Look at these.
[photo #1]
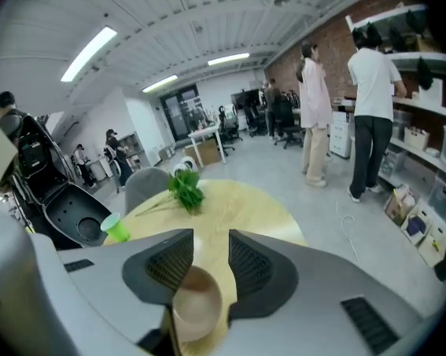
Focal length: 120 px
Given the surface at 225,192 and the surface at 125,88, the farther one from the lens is the surface at 125,88.
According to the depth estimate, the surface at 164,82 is 2.68 meters from the camera.
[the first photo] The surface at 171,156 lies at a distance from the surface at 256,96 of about 4.32 meters.
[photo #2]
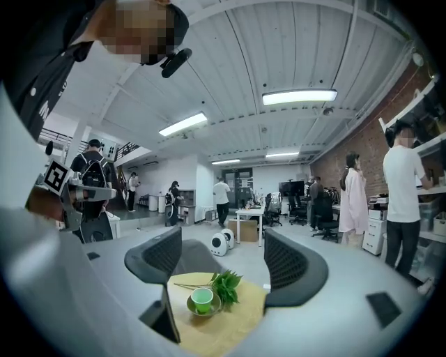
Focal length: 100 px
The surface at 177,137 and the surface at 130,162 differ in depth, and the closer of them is the surface at 177,137.
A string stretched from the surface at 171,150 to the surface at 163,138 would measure 0.88 meters.
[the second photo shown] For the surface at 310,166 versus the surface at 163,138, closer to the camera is the surface at 163,138.
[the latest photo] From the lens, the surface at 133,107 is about 1.65 meters away.
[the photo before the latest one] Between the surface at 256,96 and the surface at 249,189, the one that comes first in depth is the surface at 249,189.
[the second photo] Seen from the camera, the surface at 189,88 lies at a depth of 1.48 meters.
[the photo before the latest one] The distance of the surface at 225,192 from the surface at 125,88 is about 4.53 meters.
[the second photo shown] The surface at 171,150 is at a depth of 3.96 meters.
